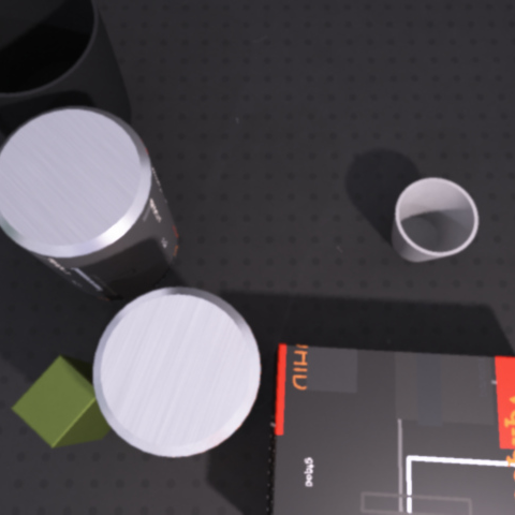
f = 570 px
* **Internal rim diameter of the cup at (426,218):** 4.2 centimetres
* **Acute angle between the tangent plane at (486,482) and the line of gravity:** 90°
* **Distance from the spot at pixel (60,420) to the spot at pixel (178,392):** 6.5 centimetres
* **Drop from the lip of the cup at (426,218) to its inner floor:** 4.0 centimetres
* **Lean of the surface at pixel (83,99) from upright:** 0°
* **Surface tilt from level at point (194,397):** 0°
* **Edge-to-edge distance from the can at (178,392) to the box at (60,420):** 0.4 centimetres
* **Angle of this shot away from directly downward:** 15°
